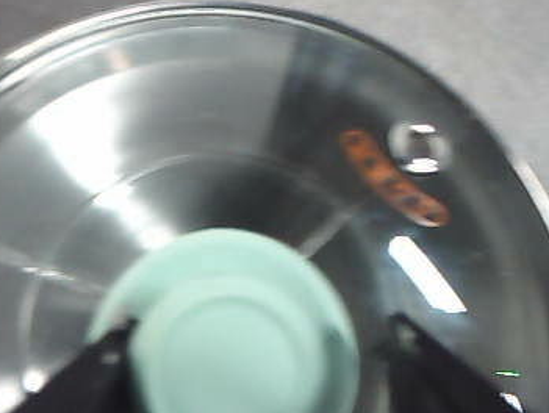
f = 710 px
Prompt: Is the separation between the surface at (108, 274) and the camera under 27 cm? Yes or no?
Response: Yes

